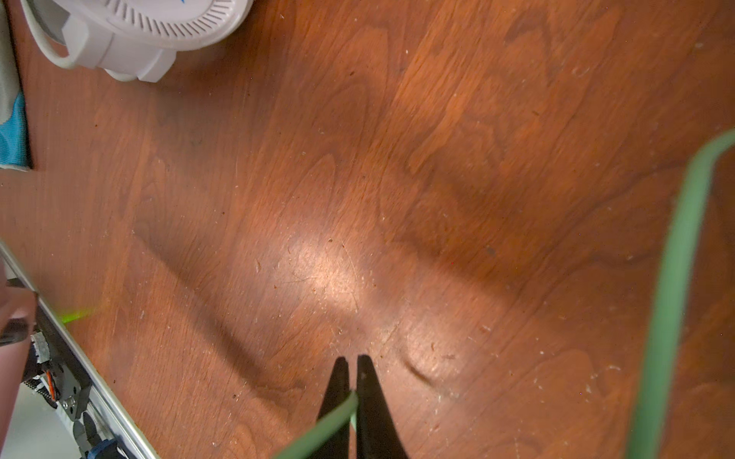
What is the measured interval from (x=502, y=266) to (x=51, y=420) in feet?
2.014

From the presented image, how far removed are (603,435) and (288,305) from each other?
0.549 ft

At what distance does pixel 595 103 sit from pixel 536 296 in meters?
0.077

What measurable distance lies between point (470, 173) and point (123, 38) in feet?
0.622

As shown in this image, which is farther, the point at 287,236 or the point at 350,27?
the point at 287,236

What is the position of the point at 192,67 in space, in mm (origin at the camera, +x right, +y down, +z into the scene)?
(-111, -103, 181)

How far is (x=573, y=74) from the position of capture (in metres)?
0.101

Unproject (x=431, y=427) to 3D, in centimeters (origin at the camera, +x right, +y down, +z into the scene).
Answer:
(4.4, 10.6, 14.3)

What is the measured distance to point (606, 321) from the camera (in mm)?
107

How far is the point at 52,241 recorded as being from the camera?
0.307 m

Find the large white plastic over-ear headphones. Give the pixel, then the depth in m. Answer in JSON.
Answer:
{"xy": [139, 35], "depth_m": 0.126}

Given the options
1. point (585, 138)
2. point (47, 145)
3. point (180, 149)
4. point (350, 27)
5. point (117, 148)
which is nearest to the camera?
point (585, 138)

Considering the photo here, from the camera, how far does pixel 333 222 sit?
15.2cm

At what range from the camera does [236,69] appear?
166 millimetres

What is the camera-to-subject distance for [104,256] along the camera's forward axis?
262mm

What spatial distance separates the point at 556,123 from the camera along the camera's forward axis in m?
0.105

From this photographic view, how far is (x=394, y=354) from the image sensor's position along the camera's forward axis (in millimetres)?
146

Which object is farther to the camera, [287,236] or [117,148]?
[117,148]
